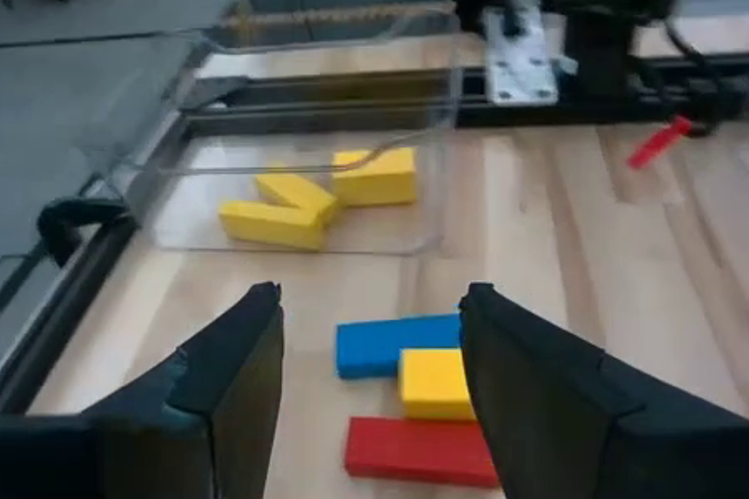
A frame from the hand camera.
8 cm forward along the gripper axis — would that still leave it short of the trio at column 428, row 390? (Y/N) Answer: Y.
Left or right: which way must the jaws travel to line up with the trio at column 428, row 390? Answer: Right.
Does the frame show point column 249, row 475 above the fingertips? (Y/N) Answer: N.
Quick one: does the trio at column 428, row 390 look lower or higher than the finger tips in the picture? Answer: Lower.
